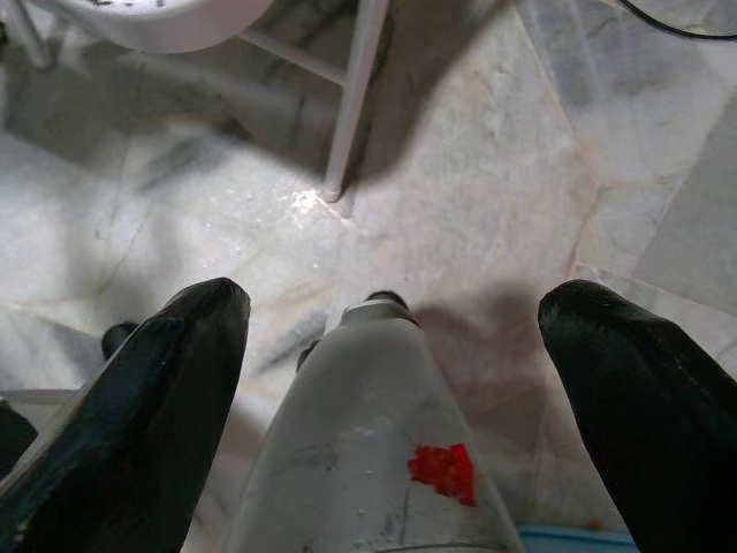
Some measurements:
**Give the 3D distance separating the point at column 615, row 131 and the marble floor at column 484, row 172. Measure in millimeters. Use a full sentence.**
distance from the point at column 615, row 131 to the marble floor at column 484, row 172 is roughly 172 mm

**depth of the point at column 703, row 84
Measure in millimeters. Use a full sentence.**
The z-distance from the camera to the point at column 703, row 84 is 581 mm.

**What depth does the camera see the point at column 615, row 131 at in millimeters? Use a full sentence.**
In this image, the depth of the point at column 615, row 131 is roughly 584 mm.

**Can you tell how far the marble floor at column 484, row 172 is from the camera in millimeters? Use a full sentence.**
Seen from the camera, the marble floor at column 484, row 172 lies at a depth of 587 mm.

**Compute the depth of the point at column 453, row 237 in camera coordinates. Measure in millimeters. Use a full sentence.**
The range from the camera to the point at column 453, row 237 is 593 mm.

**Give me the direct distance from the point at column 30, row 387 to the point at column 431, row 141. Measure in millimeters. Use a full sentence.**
The real-world distance between the point at column 30, row 387 and the point at column 431, row 141 is approximately 614 mm.

